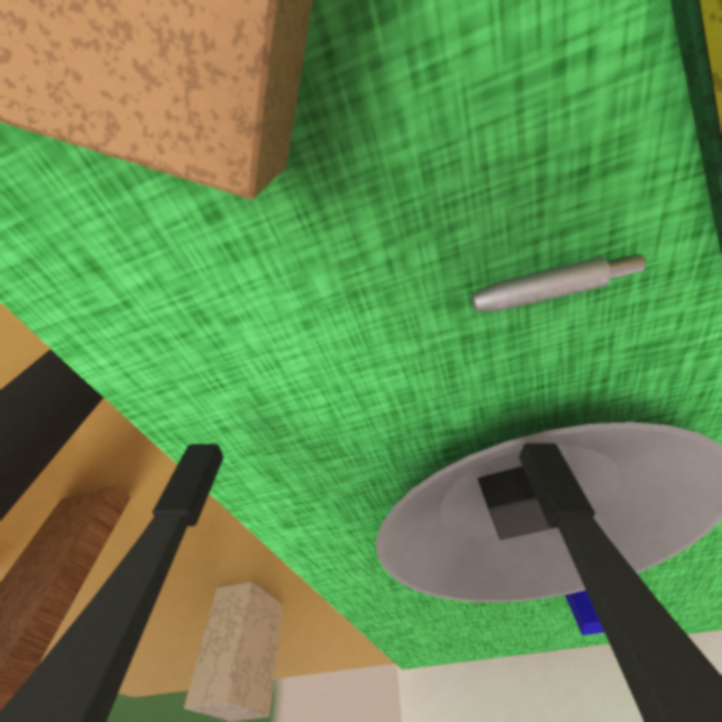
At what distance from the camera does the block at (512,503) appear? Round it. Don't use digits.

six inches

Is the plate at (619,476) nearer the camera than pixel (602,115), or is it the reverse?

pixel (602,115)

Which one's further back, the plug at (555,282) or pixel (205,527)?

pixel (205,527)

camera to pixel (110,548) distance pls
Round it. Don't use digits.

seventy-six inches

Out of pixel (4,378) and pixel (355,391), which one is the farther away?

pixel (4,378)

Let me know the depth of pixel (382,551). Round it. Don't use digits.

six inches

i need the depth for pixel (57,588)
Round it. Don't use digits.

forty-nine inches

